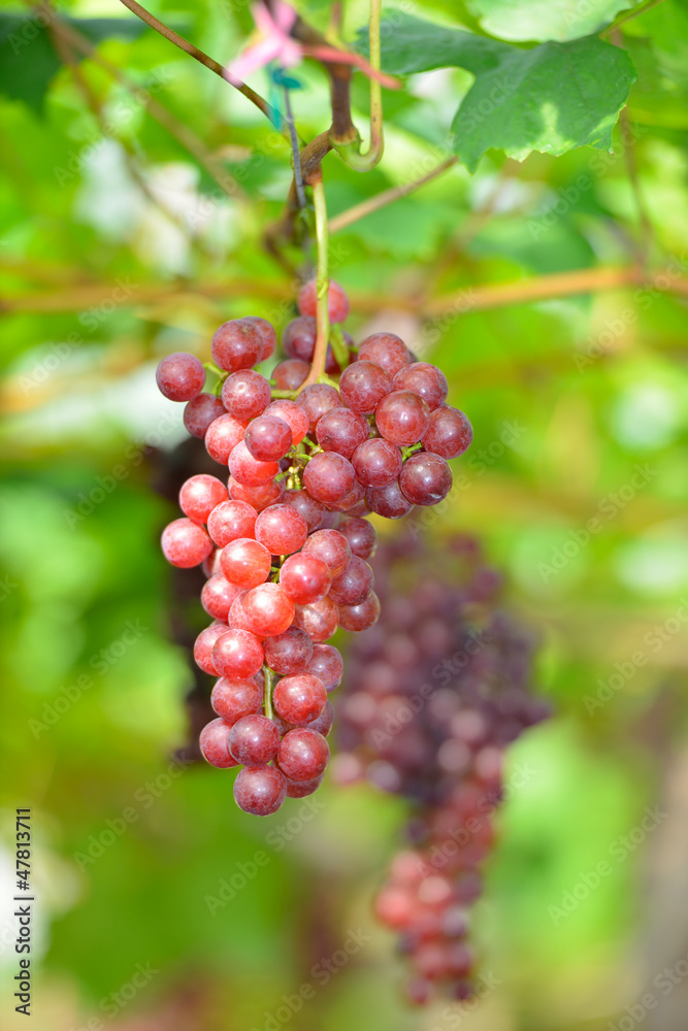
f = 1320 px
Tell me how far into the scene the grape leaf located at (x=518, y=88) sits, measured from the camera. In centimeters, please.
Roughly 48.0 cm.
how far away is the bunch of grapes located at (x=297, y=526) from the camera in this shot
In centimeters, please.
Roughly 41.5 cm.
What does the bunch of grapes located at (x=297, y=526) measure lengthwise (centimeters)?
Maybe 17.1 cm.
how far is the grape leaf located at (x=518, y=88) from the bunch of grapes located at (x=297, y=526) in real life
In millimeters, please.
Just about 189 mm.
